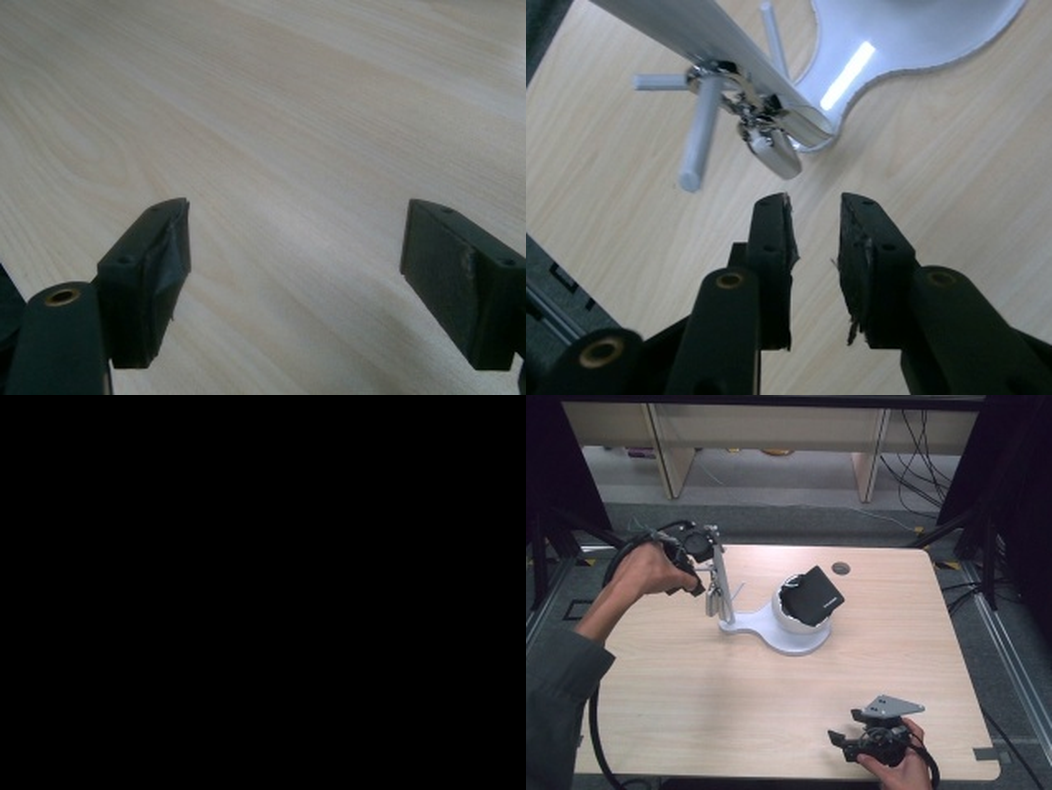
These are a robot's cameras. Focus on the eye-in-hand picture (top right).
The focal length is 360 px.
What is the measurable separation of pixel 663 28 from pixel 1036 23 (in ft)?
0.94

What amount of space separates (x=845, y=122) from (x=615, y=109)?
9.16 inches

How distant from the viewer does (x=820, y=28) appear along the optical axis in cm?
29.4

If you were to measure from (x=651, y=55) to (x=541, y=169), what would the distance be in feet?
0.59

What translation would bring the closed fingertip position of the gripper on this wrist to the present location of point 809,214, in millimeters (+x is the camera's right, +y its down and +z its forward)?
(10, 8, 204)

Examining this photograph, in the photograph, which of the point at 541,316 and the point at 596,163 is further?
the point at 541,316

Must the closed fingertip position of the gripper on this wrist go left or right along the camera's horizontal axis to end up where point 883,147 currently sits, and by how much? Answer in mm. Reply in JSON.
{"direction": "right", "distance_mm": 70}

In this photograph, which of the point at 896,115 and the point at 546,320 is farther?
the point at 546,320

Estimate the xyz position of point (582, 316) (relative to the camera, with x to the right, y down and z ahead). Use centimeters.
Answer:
(-67.2, 38.8, 114.8)

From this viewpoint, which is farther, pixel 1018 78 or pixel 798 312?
pixel 798 312

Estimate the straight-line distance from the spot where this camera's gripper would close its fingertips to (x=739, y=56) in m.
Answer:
0.07

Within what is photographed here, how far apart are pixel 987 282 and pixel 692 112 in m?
0.30

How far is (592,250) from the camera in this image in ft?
1.23

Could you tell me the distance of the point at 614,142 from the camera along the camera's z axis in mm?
363

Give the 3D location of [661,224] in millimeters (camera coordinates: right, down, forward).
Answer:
(-127, 27, 353)

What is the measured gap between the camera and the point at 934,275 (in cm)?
7.4

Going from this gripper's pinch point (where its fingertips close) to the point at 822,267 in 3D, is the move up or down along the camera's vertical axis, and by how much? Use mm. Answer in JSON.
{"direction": "down", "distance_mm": 54}

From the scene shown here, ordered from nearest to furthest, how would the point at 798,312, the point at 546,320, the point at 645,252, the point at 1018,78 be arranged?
1. the point at 1018,78
2. the point at 798,312
3. the point at 645,252
4. the point at 546,320

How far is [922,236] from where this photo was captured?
0.970 ft

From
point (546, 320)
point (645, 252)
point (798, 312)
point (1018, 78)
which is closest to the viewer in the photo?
point (1018, 78)

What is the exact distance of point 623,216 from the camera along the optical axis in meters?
0.36

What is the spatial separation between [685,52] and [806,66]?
20.4 centimetres

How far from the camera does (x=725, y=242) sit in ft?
1.11

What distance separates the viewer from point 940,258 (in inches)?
11.54

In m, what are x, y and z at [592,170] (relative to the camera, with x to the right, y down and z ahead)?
(-0.206, -0.028, 0.371)

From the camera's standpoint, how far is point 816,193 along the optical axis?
31.5cm

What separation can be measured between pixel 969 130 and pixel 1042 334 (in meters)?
0.17
